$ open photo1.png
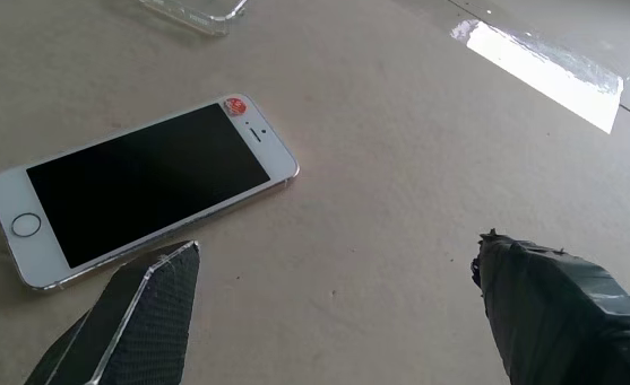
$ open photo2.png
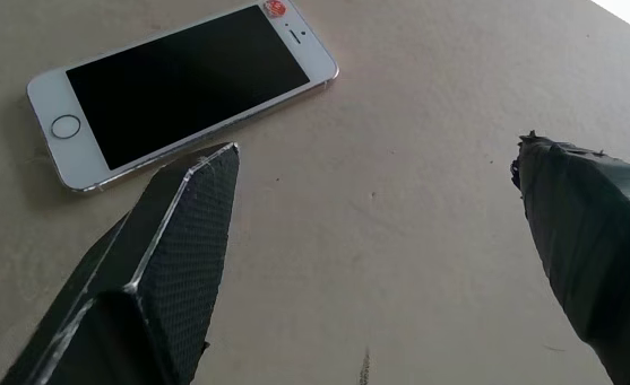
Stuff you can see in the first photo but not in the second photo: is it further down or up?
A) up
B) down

A

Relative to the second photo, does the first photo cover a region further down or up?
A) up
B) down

A

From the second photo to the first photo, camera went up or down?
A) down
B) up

B

